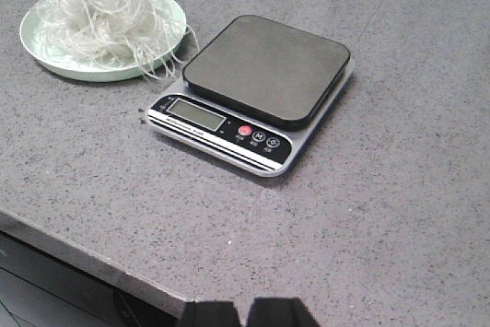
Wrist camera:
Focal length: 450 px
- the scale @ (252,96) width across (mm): 141
